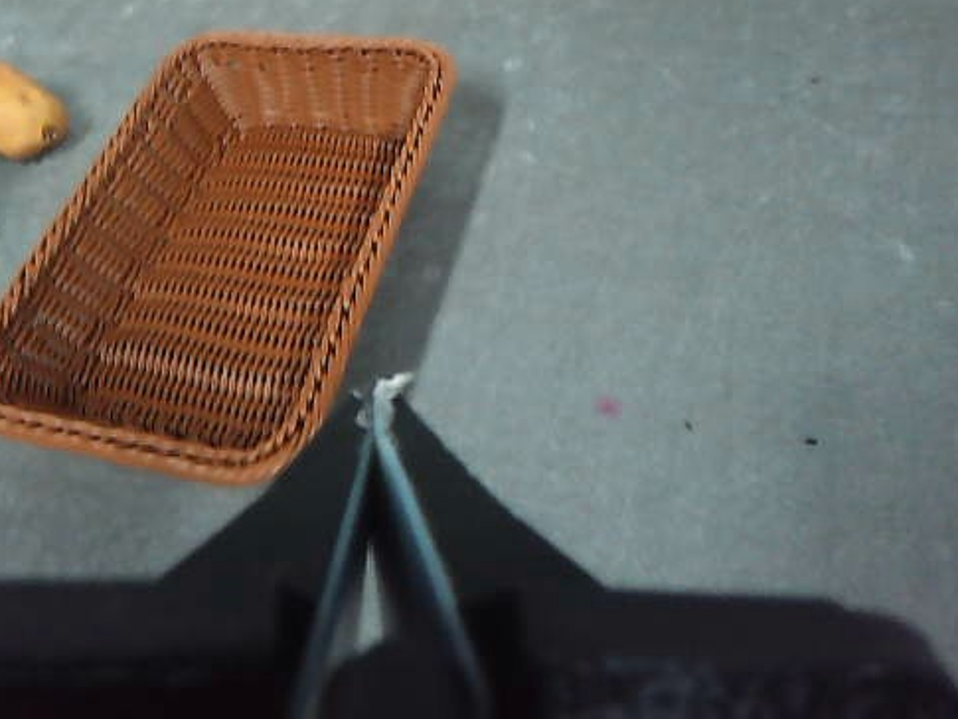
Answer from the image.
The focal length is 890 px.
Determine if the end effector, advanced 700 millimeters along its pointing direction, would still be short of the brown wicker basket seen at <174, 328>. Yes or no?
no
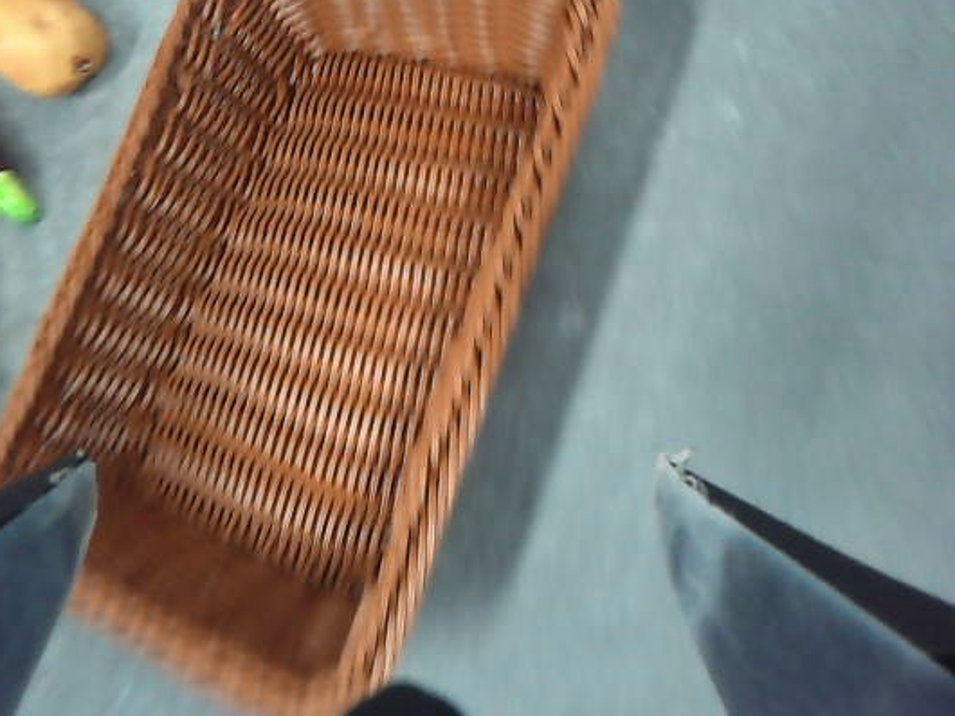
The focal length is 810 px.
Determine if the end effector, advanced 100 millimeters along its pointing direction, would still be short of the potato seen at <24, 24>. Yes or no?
yes
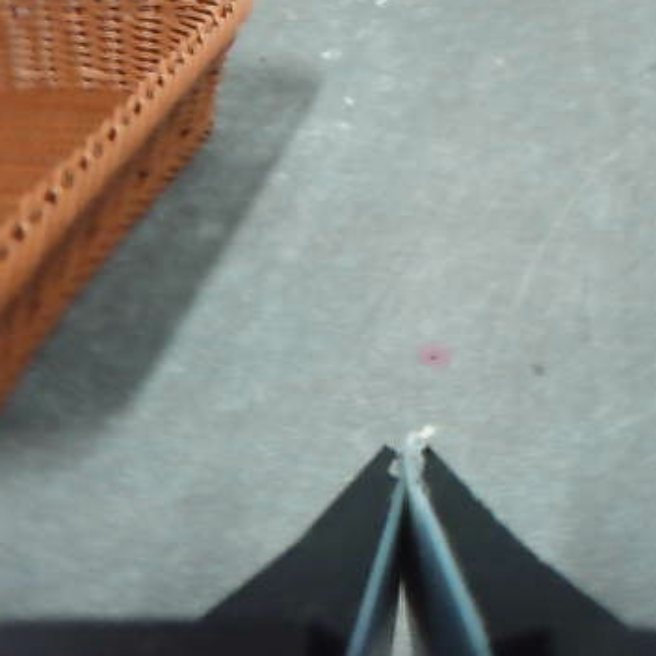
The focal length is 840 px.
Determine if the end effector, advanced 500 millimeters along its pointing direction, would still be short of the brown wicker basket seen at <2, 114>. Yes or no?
no
